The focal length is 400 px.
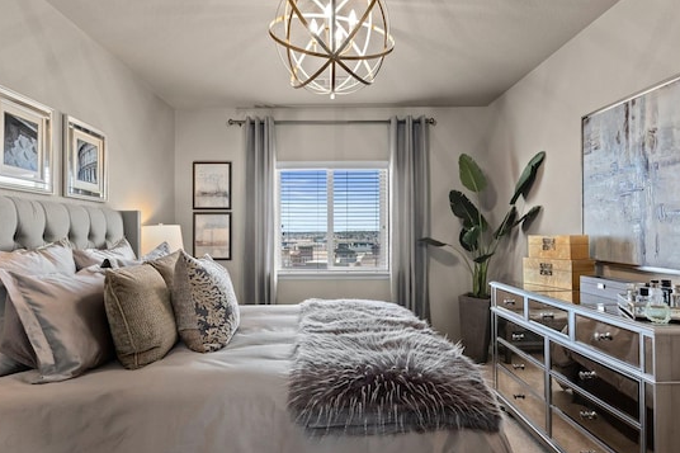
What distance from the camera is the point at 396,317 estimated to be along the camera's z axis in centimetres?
208

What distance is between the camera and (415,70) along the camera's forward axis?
10.8 feet

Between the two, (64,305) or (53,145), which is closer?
(64,305)

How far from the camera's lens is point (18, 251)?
160 cm

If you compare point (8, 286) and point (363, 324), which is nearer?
point (8, 286)

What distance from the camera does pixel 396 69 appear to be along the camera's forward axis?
3247 millimetres

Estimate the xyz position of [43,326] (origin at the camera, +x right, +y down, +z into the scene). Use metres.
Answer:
(-1.01, 0.34, 1.33)

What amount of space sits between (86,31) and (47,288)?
199cm

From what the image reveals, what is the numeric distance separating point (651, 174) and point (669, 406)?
4.00 feet

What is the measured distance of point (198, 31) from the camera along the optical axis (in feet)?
8.54

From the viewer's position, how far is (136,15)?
241cm

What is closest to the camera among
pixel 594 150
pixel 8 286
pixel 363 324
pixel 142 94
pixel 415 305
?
pixel 8 286

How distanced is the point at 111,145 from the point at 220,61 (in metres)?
1.03

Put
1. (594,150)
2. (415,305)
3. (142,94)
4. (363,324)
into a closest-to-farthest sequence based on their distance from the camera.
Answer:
1. (363,324)
2. (594,150)
3. (142,94)
4. (415,305)

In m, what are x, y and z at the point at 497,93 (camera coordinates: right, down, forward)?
(1.50, -1.27, 3.90)

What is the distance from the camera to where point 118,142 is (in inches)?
119

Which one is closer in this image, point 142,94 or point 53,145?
point 53,145

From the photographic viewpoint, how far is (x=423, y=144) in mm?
4158

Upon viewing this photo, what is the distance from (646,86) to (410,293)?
252cm

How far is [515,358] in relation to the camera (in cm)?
258

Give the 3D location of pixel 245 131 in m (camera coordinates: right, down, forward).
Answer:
(-0.98, -0.98, 4.12)

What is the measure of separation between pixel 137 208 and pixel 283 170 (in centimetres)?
152

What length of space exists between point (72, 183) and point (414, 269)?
118 inches
